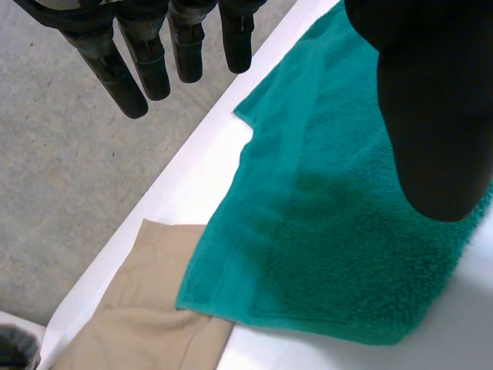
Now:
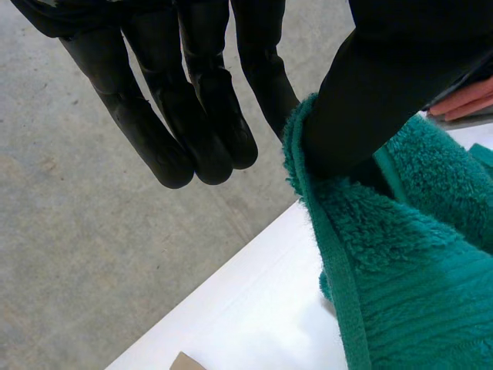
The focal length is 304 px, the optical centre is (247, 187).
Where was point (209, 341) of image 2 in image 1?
[175, 204]
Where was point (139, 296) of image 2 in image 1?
[101, 188]
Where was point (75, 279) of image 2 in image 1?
[21, 182]
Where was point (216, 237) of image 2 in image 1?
[171, 109]
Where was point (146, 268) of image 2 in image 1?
[100, 157]
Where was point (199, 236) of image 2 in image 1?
[150, 112]
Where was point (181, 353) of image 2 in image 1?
[144, 219]
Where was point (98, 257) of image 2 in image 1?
[38, 155]
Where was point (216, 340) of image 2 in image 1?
[181, 200]
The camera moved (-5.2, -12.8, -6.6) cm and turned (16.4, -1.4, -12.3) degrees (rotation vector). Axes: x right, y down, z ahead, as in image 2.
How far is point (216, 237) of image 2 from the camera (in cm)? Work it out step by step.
Match in image 1: (171, 109)
Lens distortion: small
Without the rotation = (171, 109) rotated by (-16.4, 1.4, 12.3) degrees = (190, 184)
Parallax in y = 184 - 237 = -53 px
Pixels from centre = 184 - 187 = -3 px
Depth = (focal length * move down - pixels from centre * move ahead) / parallax = (304 * (-12.8) - (-3) * (-6.6)) / (-53) = (-3891.2 - 19.8) / (-53) = -3911 / (-53) = 73.8 cm
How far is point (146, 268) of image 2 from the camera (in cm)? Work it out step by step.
Match in image 1: (100, 157)
Lens distortion: small
Without the rotation = (100, 157) rotated by (-16.4, 1.4, 12.3) degrees = (110, 214)
Parallax in y = 214 - 268 = -54 px
Pixels from centre = 214 - 187 = 27 px
Depth = (focal length * move down - pixels from centre * move ahead) / parallax = (304 * (-12.8) - 27 * (-6.6)) / (-54) = (-3891.2 - (-178.2)) / (-54) = -3713 / (-54) = 68.8 cm
